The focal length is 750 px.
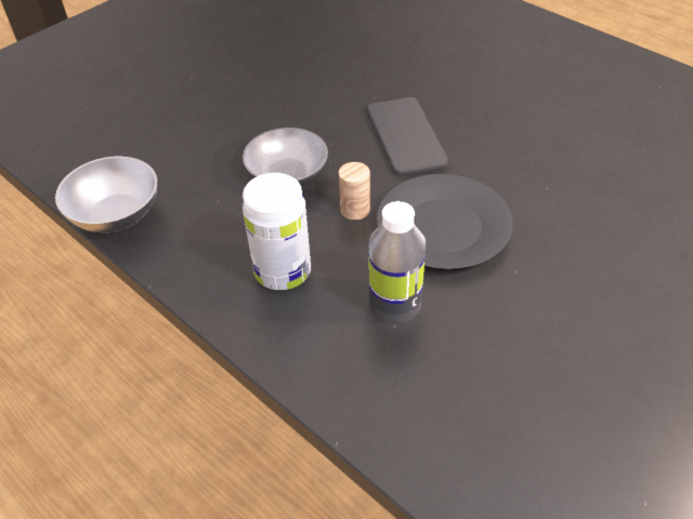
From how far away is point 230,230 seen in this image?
35.27 inches

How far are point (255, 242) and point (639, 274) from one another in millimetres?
427

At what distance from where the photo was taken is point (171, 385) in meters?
1.822

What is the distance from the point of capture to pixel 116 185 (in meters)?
0.938

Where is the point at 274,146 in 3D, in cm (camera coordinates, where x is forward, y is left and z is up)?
(98.0, 9.4, 14.8)

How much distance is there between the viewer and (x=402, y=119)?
1021mm

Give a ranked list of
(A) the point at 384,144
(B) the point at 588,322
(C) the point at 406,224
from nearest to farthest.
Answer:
(C) the point at 406,224 < (B) the point at 588,322 < (A) the point at 384,144

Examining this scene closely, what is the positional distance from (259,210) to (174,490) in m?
1.094

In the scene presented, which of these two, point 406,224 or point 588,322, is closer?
point 406,224

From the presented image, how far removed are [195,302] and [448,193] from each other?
0.334 m

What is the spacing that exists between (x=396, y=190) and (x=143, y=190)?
12.35 inches

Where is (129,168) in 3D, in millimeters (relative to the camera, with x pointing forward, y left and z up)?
(931, 270, 114)

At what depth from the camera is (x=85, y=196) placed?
92.2 cm

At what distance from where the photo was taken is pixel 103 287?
2.044 metres

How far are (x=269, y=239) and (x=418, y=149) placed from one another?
30.0 cm

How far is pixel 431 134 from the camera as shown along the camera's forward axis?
99.7 centimetres

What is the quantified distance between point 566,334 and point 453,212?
20.9cm

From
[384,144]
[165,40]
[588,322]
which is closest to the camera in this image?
[588,322]

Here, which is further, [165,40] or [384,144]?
[165,40]

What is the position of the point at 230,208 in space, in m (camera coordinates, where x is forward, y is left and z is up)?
(0.923, 0.144, 0.064)

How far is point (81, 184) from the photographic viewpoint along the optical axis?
0.921 m

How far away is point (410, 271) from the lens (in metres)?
0.738
